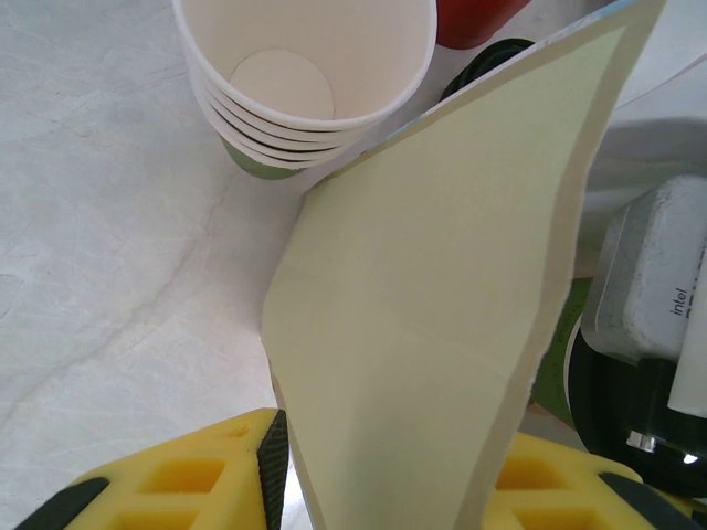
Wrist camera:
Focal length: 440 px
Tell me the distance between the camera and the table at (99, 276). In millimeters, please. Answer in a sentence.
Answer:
From the lens, the table at (99, 276) is about 279 mm away.
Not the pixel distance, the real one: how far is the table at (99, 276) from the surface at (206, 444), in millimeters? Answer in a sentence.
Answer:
The table at (99, 276) and the surface at (206, 444) sit about 249 mm from each other.
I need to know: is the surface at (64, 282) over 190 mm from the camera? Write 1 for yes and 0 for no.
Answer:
1
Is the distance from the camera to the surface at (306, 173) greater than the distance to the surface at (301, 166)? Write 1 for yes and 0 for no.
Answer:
1
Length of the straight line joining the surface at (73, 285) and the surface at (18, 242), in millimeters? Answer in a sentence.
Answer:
The straight-line distance between the surface at (73, 285) and the surface at (18, 242) is 41 mm.
